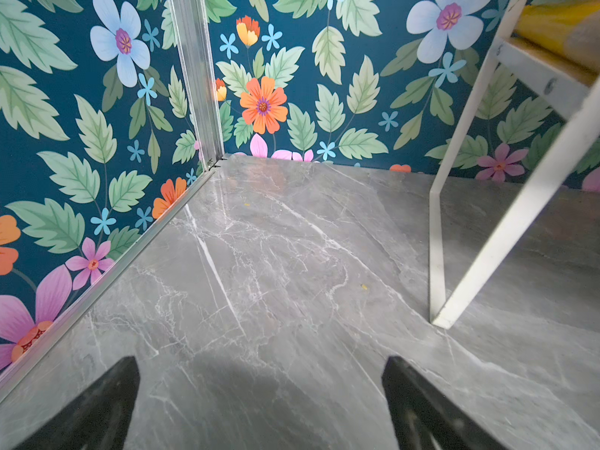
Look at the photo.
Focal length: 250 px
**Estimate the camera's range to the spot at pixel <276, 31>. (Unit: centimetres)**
roughly 37.8 centimetres

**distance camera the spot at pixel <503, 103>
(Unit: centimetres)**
roughly 38.8 centimetres

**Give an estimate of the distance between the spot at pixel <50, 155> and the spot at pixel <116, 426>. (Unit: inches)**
roughly 11.3 inches

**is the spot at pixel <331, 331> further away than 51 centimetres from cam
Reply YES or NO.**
NO

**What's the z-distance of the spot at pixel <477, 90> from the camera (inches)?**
roughly 11.7 inches

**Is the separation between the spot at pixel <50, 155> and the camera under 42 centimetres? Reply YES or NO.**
YES

